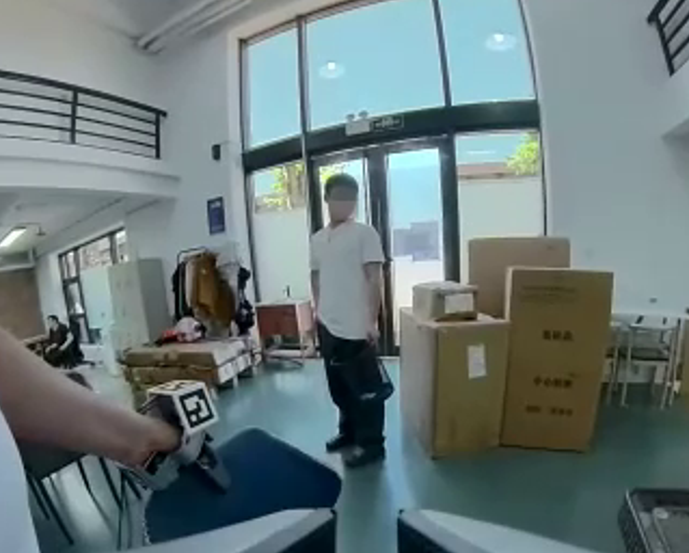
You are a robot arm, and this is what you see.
Find a chair and give the pixel. It may not be in the frame, in which case answer 'not visible'.
245,471

Next: pixel 141,394 or pixel 385,504, which is closer to the camera? Use a full sentence.
Of the two, pixel 141,394 and pixel 385,504, the one nearest the camera is pixel 385,504.

In this picture, how far from the camera is pixel 495,221? Use a full sentence.
The z-distance from the camera to pixel 495,221 is 3.37 metres.

